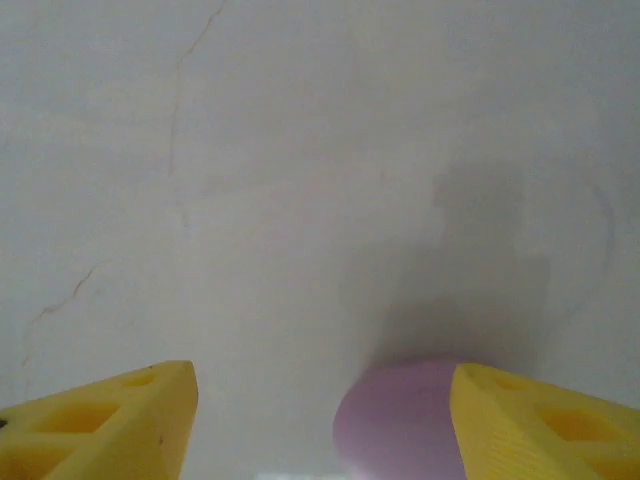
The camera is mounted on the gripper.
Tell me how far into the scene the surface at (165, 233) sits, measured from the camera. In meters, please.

0.180

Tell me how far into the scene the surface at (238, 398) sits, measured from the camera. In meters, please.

0.176

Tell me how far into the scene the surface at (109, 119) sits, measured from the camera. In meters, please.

0.185

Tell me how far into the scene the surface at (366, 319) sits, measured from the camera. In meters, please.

0.151

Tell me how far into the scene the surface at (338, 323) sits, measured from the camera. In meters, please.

0.155

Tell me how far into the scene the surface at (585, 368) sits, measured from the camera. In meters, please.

0.127

